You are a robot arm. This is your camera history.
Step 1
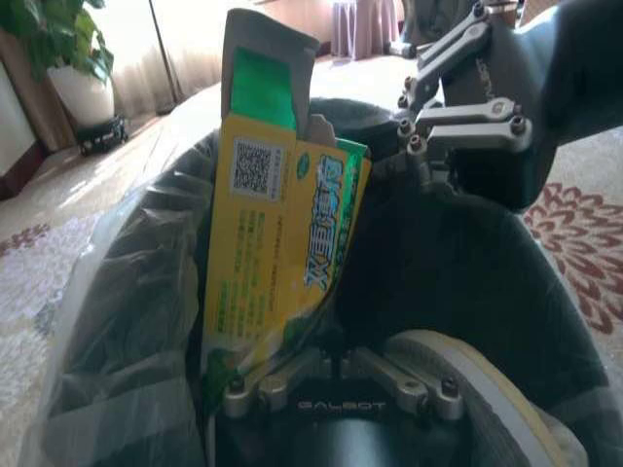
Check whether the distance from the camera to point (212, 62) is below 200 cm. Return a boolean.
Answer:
False
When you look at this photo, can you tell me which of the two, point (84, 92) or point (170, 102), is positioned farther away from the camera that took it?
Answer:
Point (170, 102).
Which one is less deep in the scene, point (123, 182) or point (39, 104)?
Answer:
Point (123, 182).
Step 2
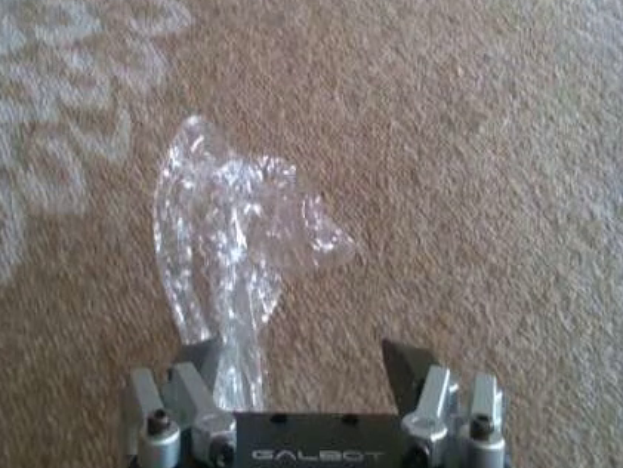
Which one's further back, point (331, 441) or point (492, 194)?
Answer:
Point (492, 194).
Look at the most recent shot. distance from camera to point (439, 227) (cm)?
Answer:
30 cm.
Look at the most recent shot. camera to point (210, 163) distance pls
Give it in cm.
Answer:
29 cm.
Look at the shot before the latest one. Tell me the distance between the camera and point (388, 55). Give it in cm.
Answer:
277 cm.
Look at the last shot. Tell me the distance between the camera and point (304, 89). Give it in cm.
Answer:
34 cm.
